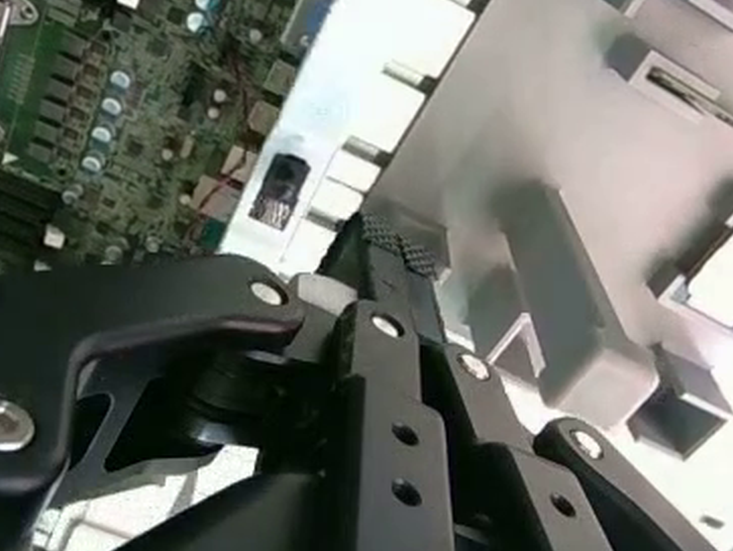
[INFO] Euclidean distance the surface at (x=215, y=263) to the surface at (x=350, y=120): 8.3 cm
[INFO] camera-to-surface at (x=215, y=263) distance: 11.6 cm
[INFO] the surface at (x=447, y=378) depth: 12.5 cm
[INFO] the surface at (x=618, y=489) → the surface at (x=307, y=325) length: 5.1 cm
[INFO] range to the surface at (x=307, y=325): 12.4 cm
